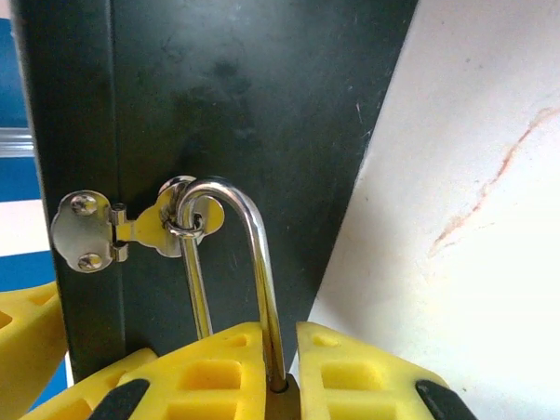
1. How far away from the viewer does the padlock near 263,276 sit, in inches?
3.2 inches.
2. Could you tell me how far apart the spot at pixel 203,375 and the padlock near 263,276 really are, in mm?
24 millimetres.
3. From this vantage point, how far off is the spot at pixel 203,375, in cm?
7.3 centimetres.
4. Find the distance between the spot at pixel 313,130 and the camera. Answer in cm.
9.7 centimetres.
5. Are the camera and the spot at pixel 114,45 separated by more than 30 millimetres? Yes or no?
Yes.
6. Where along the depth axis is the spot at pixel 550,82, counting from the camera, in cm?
6.8 centimetres.
